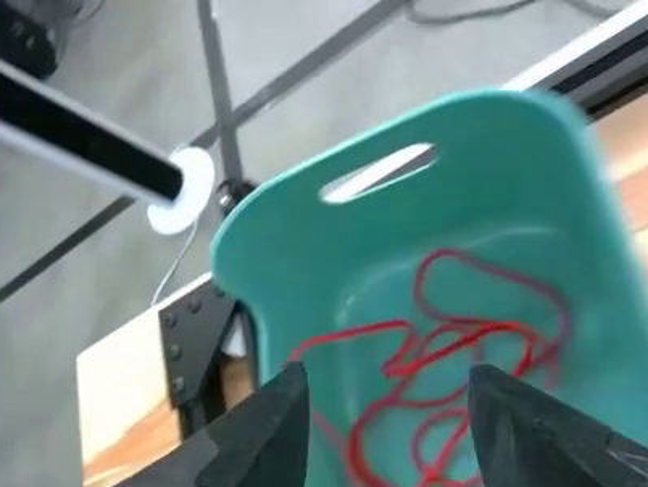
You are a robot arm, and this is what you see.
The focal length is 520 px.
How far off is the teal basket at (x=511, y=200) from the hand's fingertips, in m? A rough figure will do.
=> 0.13
